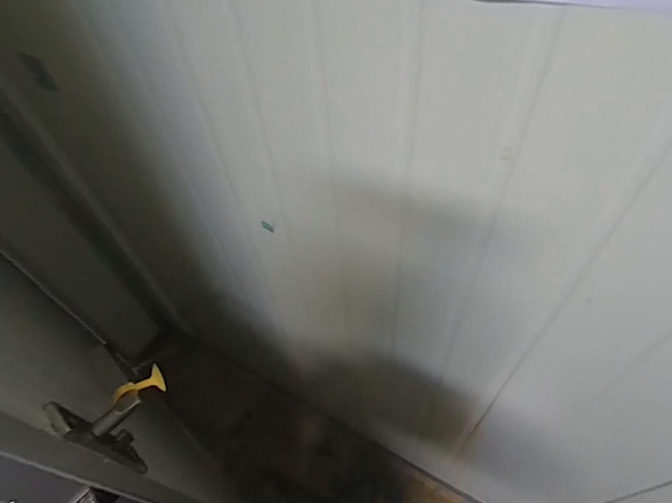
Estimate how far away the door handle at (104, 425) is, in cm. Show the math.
Opposite edges: (43, 409), (166, 387)
Actual size ≈ 16.0 cm
Size in the image = √((166 - 43)² + (409 - 387)²) = 125 px
Focal length ≈ 390 px
Depth = focal length × actual size / size in the image = 390 × 16.0 / 125 = 49.9 cm
